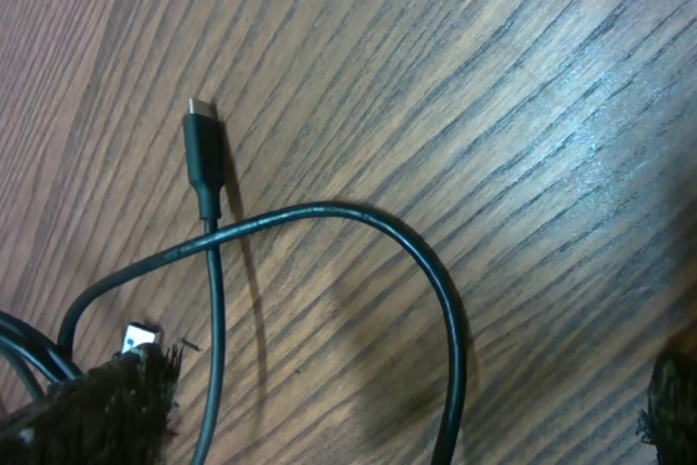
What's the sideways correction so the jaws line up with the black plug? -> 2.9 in left
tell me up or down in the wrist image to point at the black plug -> up
